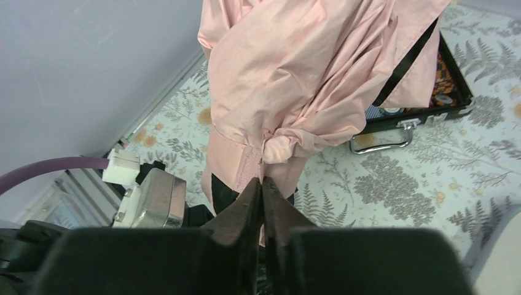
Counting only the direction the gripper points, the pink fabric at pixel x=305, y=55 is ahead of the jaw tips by 0.024 m.
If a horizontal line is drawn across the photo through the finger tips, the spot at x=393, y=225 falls below it.
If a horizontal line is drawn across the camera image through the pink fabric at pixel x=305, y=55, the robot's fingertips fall below it.
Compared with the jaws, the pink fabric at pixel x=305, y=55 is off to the right.
